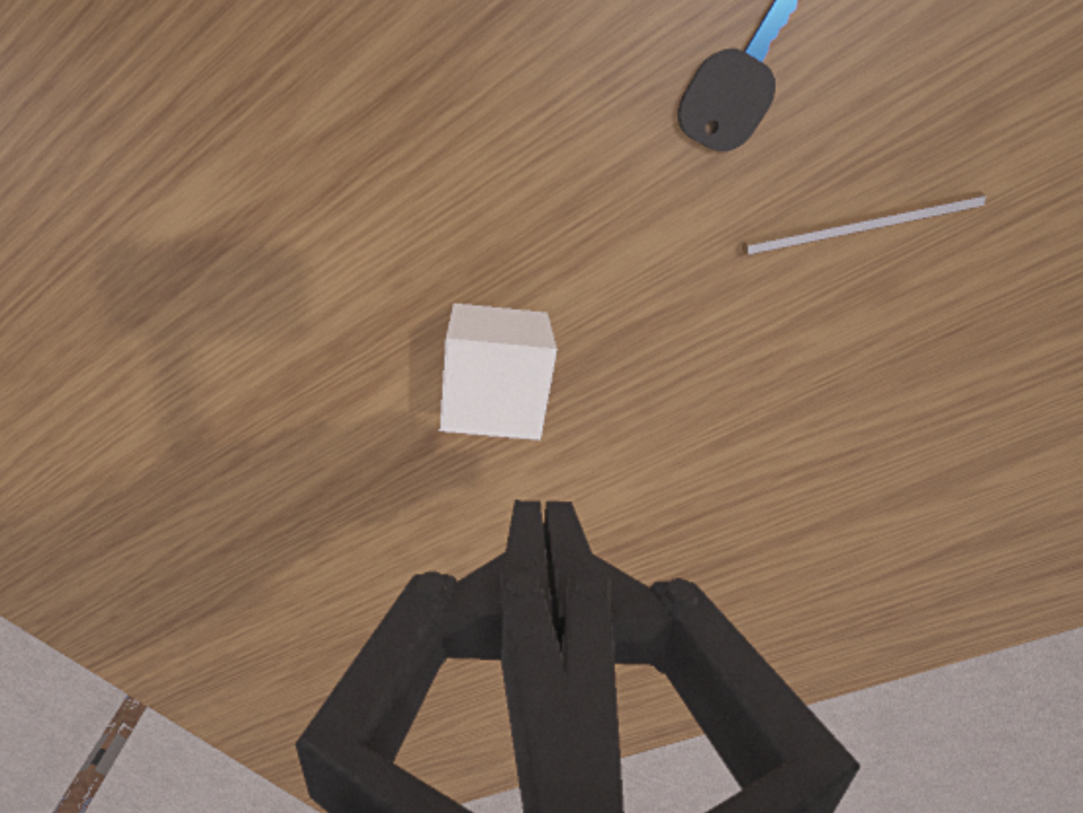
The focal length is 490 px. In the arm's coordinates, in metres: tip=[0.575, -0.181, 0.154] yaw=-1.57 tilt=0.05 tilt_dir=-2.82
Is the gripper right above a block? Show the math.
Block: pixel (496, 371)
Going straight down, the gripper lands at: (526, 387)
Offset right in the image ≈ -0.010 m
Offset up in the image ≈ 0.006 m
Image right, in the arm's axes = (cos(yaw), sin(yaw)) = (cos(-1.57), sin(-1.57)) = (0.001, -1.000)
Image up, in the arm's axes = (-sin(yaw), cos(yaw)) = (1.000, 0.001)
Move = offset right × image right + offset up × image up = -0.010 × (0.001, -1.000) + 0.006 × (1.000, 0.001) = (0.006, 0.010) m
Target = tip + move = (0.575, -0.181) + (0.006, 0.010) = (0.581, -0.171) m
Distance to move = √(0.006² + 0.010²) = 0.012 m
Lined up (within 0.02 m)? 0.012 < 0.02, so yes
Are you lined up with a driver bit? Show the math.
Driver bit: pixel (864, 224)
Going straight down, the gripper lands at: (526, 387)
Offset right in the image ≈ 0.111 m
Offset up in the image ≈ 0.046 m
Image right, in the arm's axes = (cos(yaw), sin(yaw)) = (cos(-1.57), sin(-1.57)) = (0.001, -1.000)
Image up, in the arm's axes = (-sin(yaw), cos(yaw)) = (1.000, 0.001)
Move = offset right × image right + offset up × image up = 0.111 × (0.001, -1.000) + 0.046 × (1.000, 0.001) = (0.046, -0.111) m
Target = tip + move = (0.575, -0.181) + (0.046, -0.111) = (0.621, -0.292) m
Distance to move = √(0.046² + (-0.111)²) = 0.120 m
Lined up (within 0.02 m)? 0.120 ≥ 0.02, so no
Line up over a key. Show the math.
Key: pixel (737, 83)
Going straight down, the gripper lands at: (526, 387)
Offset right in the image ≈ 0.060 m
Offset up in the image ≈ 0.086 m
Image right, in the arm's axes = (cos(yaw), sin(yaw)) = (cos(-1.57), sin(-1.57)) = (0.001, -1.000)
Image up, in the arm's axes = (-sin(yaw), cos(yaw)) = (1.000, 0.001)
Move = offset right × image right + offset up × image up = 0.060 × (0.001, -1.000) + 0.086 × (1.000, 0.001) = (0.086, -0.060) m
Target = tip + move = (0.575, -0.181) + (0.086, -0.060) = (0.661, -0.241) m
Distance to move = √(0.086² + (-0.060)²) = 0.105 m
Lined up to begin with (within 0.02 m)? 0.105 ≥ 0.02, so no
